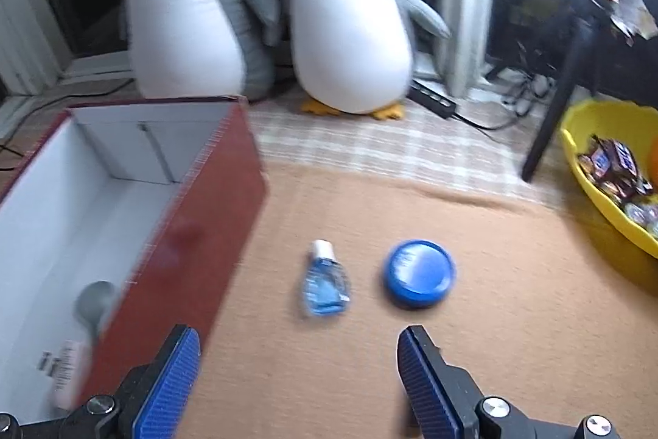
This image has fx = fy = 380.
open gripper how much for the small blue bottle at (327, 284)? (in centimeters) 3 centimeters
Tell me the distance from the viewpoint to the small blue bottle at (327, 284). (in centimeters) 26 centimeters
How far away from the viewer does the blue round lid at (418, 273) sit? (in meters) 0.25 meters
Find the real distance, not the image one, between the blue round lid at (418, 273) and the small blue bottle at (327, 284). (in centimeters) 6 centimeters
